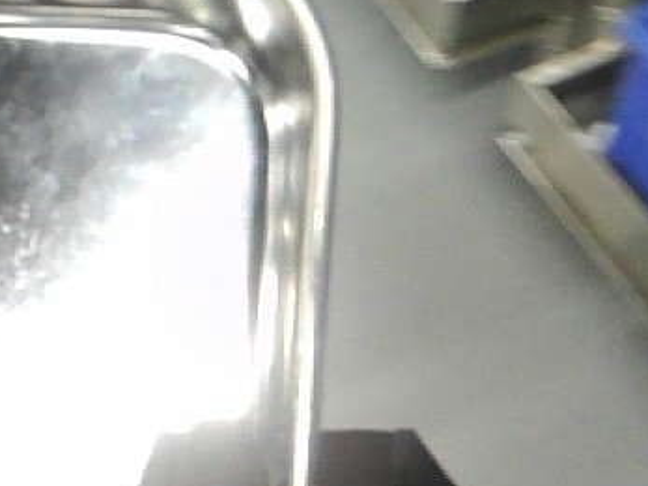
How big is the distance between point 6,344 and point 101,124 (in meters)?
0.04

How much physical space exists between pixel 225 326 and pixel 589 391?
2.871 feet

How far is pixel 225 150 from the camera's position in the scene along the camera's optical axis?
0.558ft

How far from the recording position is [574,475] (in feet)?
3.25

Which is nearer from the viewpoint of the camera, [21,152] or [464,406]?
[21,152]

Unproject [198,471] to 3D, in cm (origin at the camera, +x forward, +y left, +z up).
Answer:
(10.3, 1.4, -2.6)

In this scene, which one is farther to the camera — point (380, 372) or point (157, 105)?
point (380, 372)

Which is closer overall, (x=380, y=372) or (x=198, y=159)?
(x=198, y=159)

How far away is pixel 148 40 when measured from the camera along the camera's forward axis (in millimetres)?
181

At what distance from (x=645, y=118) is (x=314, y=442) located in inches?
37.39

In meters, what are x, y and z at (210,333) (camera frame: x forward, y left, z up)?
(0.160, 0.020, -0.016)

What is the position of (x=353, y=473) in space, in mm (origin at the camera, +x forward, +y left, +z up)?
(101, -3, -25)

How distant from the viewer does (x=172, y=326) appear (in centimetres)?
16.0

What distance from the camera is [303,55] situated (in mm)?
168

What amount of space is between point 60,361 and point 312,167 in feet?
0.18

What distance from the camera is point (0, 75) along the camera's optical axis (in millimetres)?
178

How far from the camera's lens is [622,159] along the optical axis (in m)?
1.03

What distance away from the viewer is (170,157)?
0.17m

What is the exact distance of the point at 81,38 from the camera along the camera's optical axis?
0.596 feet

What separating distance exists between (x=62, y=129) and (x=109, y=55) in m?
0.02

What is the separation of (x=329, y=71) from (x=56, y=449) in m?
0.08
